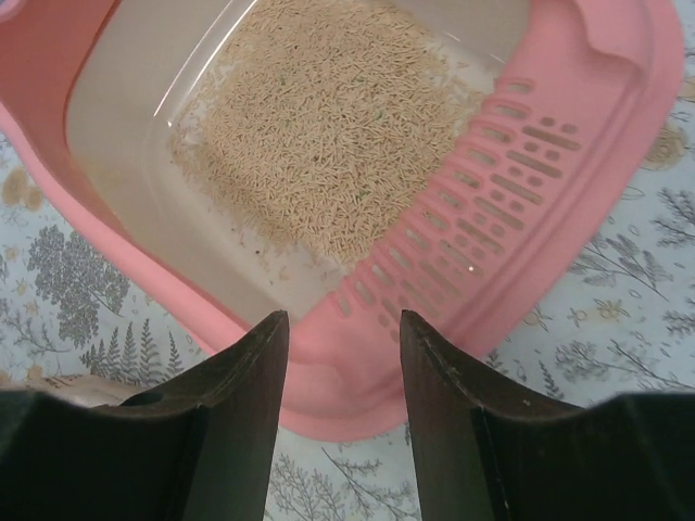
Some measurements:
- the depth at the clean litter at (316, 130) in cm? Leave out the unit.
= 33.2
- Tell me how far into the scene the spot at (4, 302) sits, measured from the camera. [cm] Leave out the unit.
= 45.0
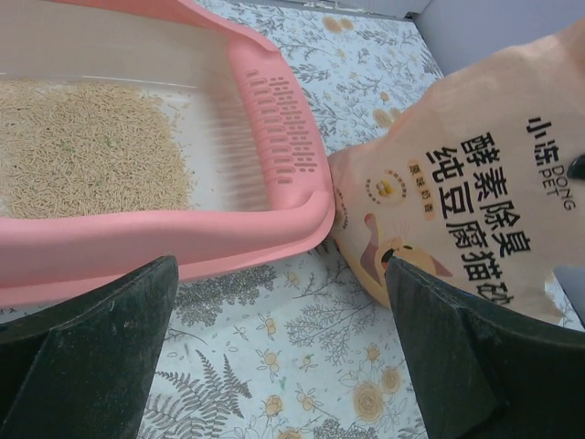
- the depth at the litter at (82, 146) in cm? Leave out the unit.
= 35.9
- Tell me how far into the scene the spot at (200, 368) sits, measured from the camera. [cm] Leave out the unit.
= 34.0
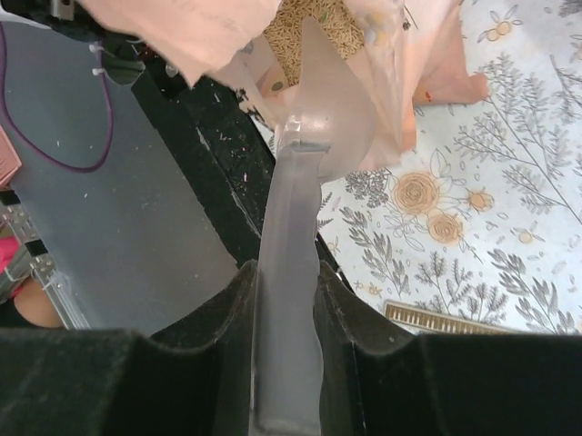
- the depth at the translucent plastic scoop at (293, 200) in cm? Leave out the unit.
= 14.4
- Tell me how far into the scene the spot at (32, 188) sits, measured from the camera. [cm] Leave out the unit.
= 63.2
